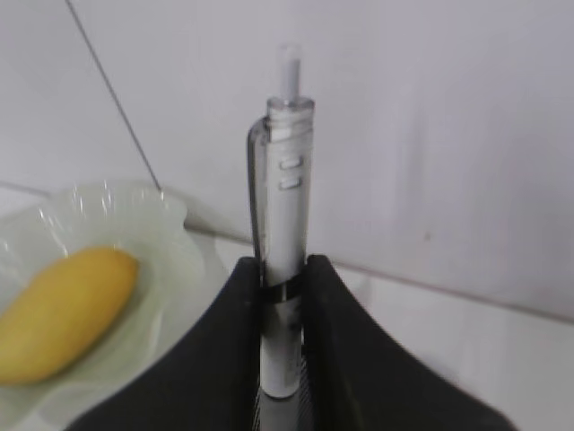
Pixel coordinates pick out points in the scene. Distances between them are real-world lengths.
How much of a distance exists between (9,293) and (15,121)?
0.540ft

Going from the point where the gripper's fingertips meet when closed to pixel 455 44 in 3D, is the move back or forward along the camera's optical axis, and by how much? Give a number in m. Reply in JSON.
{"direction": "forward", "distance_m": 0.081}

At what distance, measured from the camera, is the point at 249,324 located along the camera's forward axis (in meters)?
0.089

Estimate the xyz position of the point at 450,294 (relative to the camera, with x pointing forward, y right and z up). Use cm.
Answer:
(30.6, 11.2, -6.6)

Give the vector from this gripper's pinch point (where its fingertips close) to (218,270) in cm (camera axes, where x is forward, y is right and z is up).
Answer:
(23.7, -5.6, -3.3)

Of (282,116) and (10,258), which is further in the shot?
(10,258)

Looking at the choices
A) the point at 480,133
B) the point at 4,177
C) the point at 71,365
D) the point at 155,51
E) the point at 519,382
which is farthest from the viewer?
the point at 4,177

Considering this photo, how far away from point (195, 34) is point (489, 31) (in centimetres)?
16.1

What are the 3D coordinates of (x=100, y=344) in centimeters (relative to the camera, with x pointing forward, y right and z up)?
(32.5, -13.8, -10.6)

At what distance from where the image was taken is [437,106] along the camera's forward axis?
0.739 feet

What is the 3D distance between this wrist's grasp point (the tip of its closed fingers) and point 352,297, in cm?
3.0

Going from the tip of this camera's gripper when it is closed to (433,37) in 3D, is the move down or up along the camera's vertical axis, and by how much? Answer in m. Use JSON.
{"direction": "up", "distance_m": 0.100}

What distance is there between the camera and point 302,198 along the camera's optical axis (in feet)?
0.335

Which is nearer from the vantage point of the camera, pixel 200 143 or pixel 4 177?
pixel 200 143

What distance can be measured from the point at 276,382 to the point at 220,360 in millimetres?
58

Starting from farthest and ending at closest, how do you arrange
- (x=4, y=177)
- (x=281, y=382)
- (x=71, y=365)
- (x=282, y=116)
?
(x=4, y=177), (x=71, y=365), (x=281, y=382), (x=282, y=116)

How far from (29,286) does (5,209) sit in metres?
0.207

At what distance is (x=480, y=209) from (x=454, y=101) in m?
0.071

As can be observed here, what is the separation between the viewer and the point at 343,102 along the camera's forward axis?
0.811 ft

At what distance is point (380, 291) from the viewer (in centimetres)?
31.7

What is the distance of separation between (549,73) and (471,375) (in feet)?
0.571

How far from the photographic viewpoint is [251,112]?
0.285m

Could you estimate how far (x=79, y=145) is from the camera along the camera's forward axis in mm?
402

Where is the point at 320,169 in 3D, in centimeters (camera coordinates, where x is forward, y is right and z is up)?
(28.9, 2.1, 2.0)

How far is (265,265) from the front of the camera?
0.111 m

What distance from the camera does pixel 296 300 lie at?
114 millimetres

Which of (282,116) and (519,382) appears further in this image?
(519,382)
